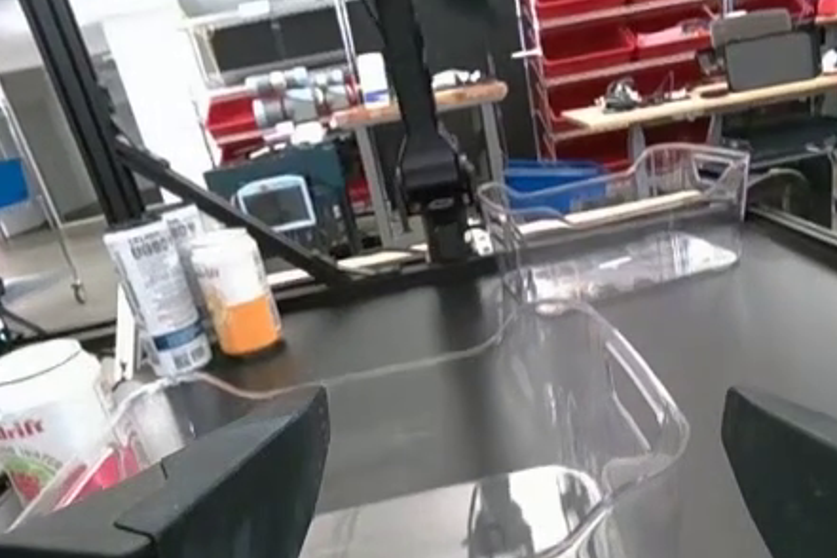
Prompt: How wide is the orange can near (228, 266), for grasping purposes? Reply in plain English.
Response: About 5.8 centimeters, judging by the image.

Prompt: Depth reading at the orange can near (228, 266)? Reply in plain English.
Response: Somewhere near 58.5 centimeters.

